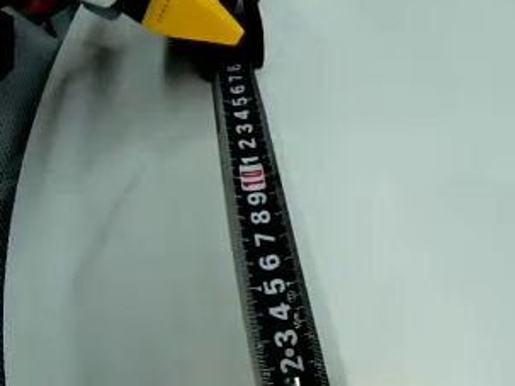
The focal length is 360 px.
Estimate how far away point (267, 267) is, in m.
0.128
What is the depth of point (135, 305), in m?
0.146
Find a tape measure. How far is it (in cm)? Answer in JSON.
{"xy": [279, 320], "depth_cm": 11.9}
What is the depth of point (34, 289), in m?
0.152
